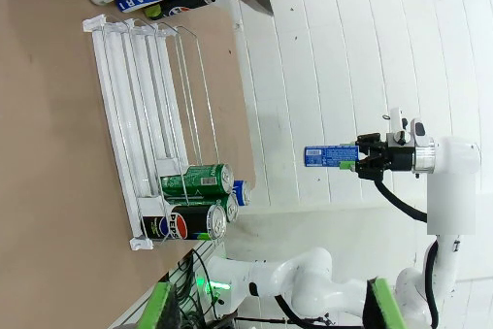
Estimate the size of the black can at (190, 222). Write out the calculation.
Real size ≈ 13.7 cm
Edges: (144, 225), (226, 221)
Size in the image = sqrt((226 - 144)^2 + (225 - 221)^2) = 82 px
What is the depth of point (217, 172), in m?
0.58
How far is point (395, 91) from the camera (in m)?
1.69
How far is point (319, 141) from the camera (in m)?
1.94
